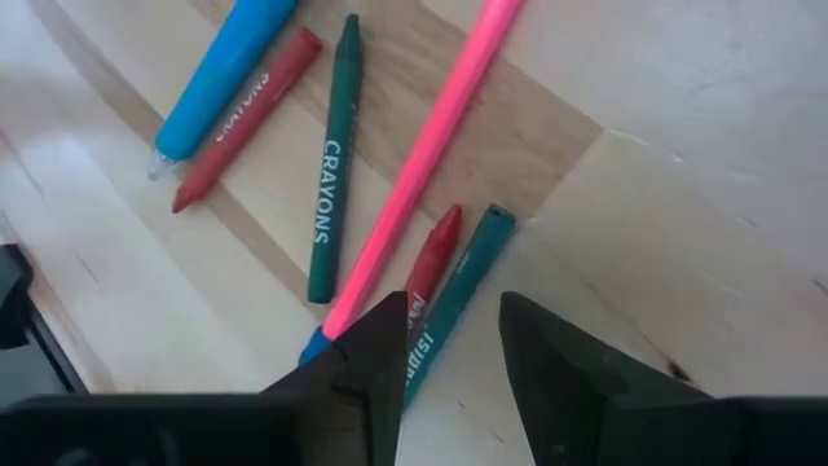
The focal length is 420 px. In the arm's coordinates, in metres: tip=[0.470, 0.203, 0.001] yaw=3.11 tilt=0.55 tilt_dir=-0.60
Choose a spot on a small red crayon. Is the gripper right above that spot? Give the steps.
Small red crayon: pixel (430, 269)
Where the gripper would land: (462, 303)
Offset right in the image ≈ -0.010 m
Offset up in the image ≈ 0.008 m
Image right, in the arm's axes = (cos(yaw), sin(yaw)) = (cos(3.11), sin(3.11)) = (-1.000, 0.032)
Image up, in the arm's axes = (-sin(yaw), cos(yaw)) = (-0.032, -1.000)
Move = offset right × image right + offset up × image up = -0.010 × (-1.000, 0.032) + 0.008 × (-0.032, -1.000) = (0.010, -0.008) m
Target = tip + move = (0.470, 0.203) + (0.010, -0.008) = (0.480, 0.195) m
Distance to move = √(0.010² + (-0.008)²) = 0.013 m
Lined up (within 0.02 m)? 0.013 < 0.02, so yes
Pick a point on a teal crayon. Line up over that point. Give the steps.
Teal crayon: pixel (456, 291)
Where the gripper would land: (462, 303)
Offset right in the image ≈ -0.002 m
Offset up in the image ≈ 0.003 m
Image right, in the arm's axes = (cos(yaw), sin(yaw)) = (cos(3.11), sin(3.11)) = (-1.000, 0.032)
Image up, in the arm's axes = (-sin(yaw), cos(yaw)) = (-0.032, -1.000)
Move = offset right × image right + offset up × image up = -0.002 × (-1.000, 0.032) + 0.003 × (-0.032, -1.000) = (0.002, -0.003) m
Target = tip + move = (0.470, 0.203) + (0.002, -0.003) = (0.472, 0.200) m
Distance to move = √(0.002² + (-0.003)²) = 0.004 m
Lined up already (within 0.02 m)? 0.004 < 0.02, so yes
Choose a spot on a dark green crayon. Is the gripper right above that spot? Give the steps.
Dark green crayon: pixel (334, 153)
Where the gripper would land: (462, 303)
Offset right in the image ≈ -0.040 m
Offset up in the image ≈ 0.042 m
Image right, in the arm's axes = (cos(yaw), sin(yaw)) = (cos(3.11), sin(3.11)) = (-1.000, 0.032)
Image up, in the arm's axes = (-sin(yaw), cos(yaw)) = (-0.032, -1.000)
Move = offset right × image right + offset up × image up = -0.040 × (-1.000, 0.032) + 0.042 × (-0.032, -1.000) = (0.039, -0.043) m
Target = tip + move = (0.470, 0.203) + (0.039, -0.043) = (0.509, 0.160) m
Distance to move = √(0.039² + (-0.043)²) = 0.058 m
Lined up (within 0.02 m)? 0.058 ≥ 0.02, so no
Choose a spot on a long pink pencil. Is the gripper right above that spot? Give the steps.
Long pink pencil: pixel (424, 153)
Where the gripper would land: (462, 303)
Offset right in the image ≈ -0.011 m
Offset up in the image ≈ 0.040 m
Image right, in the arm's axes = (cos(yaw), sin(yaw)) = (cos(3.11), sin(3.11)) = (-1.000, 0.032)
Image up, in the arm's axes = (-sin(yaw), cos(yaw)) = (-0.032, -1.000)
Move = offset right × image right + offset up × image up = -0.011 × (-1.000, 0.032) + 0.040 × (-0.032, -1.000) = (0.010, -0.040) m
Target = tip + move = (0.470, 0.203) + (0.010, -0.040) = (0.480, 0.163) m
Distance to move = √(0.010² + (-0.040)²) = 0.041 m
Lined up (within 0.02 m)? 0.041 ≥ 0.02, so no
